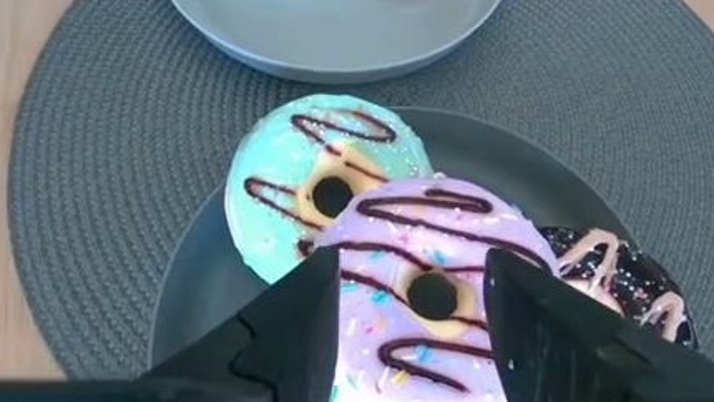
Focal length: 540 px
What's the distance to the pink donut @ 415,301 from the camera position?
163 millimeters
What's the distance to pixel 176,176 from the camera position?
244 millimeters
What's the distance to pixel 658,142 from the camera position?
264 millimeters
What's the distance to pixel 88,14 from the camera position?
286 millimeters
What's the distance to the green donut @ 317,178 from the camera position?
204 millimeters
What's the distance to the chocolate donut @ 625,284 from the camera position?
187 millimeters
